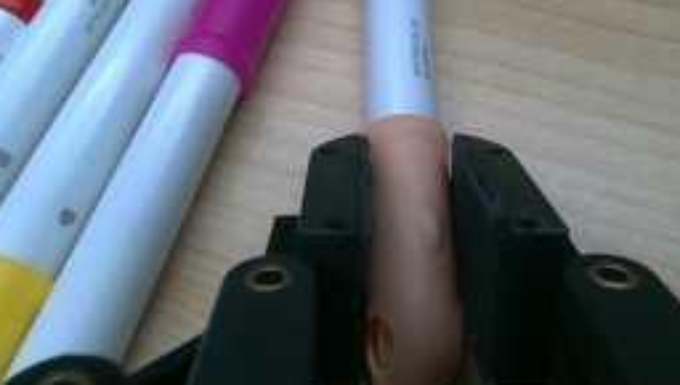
How far off is the pink marker near 184,115 from the peach marker near 405,65? Give it in m.
approximately 0.044 m

What is the depth value of the yellow marker near 51,195? Give it in m.
approximately 0.107 m

When you look at this picture and think about how far things are from the camera, which would you say is nearer, the point at 298,274 or the peach marker near 405,65?
the point at 298,274

If I'm looking through this camera, how far away is the pink marker near 184,115? Give it in m.
approximately 0.113 m

which is nearer, the point at 532,261 or the point at 431,136
the point at 532,261

Figure out whether the point at 86,317 or the point at 575,269 is nearer the camera.
the point at 575,269

The point at 17,123 — depth? Give it in m.
approximately 0.112 m

